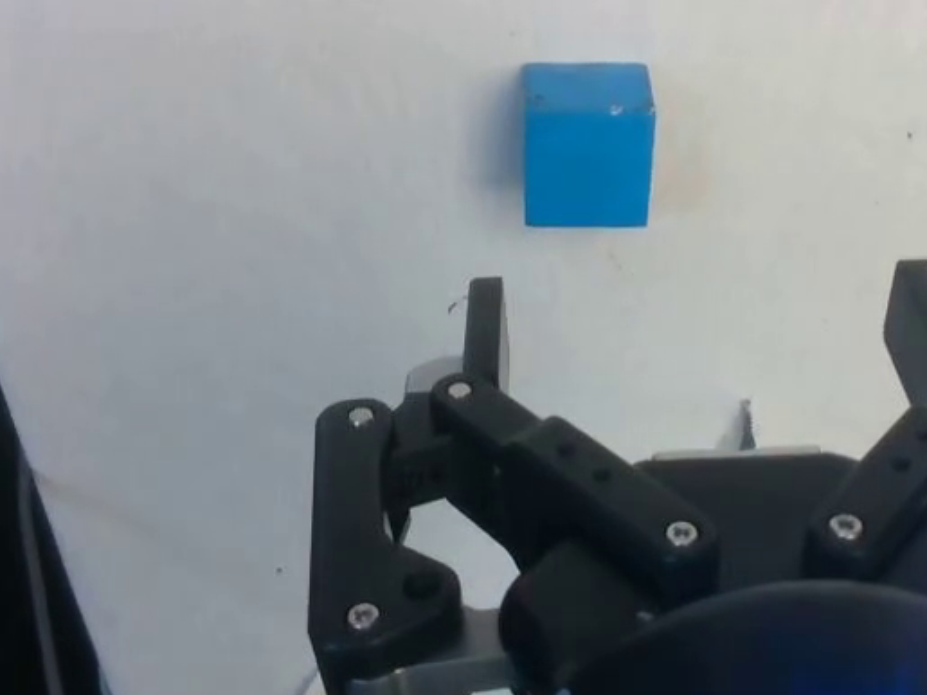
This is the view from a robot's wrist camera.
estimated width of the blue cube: 5.1 centimetres.
